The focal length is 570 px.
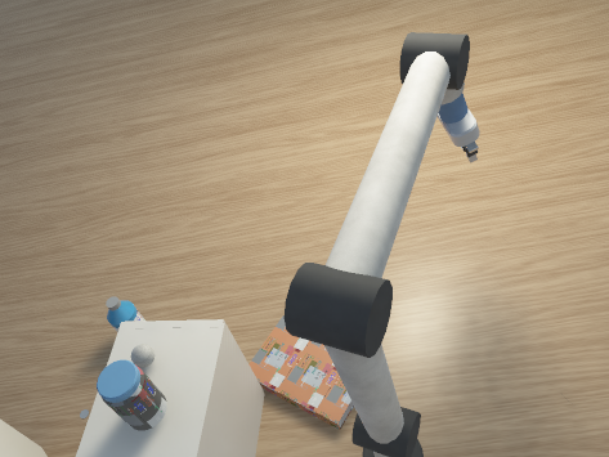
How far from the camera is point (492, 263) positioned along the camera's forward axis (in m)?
1.310

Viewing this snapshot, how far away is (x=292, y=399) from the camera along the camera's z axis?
1.149 metres

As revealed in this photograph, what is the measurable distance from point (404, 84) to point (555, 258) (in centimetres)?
64.4

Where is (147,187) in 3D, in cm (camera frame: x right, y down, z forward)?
(-47.7, -12.5, 173.4)

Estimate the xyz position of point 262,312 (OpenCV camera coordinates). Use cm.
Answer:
(-10.0, 19.8, 134.4)

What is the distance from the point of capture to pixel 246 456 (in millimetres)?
1065

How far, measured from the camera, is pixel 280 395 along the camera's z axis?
1.178 metres

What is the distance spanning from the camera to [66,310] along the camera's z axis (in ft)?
4.818

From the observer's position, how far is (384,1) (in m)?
2.162

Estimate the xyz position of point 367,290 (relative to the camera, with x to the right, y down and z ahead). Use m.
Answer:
(0.063, 0.062, 0.574)

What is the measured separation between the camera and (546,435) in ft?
3.414

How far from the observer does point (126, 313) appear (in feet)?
4.198

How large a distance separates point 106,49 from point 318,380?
1.812m

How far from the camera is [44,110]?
2.159 metres

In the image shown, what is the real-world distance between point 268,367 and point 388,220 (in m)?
0.641
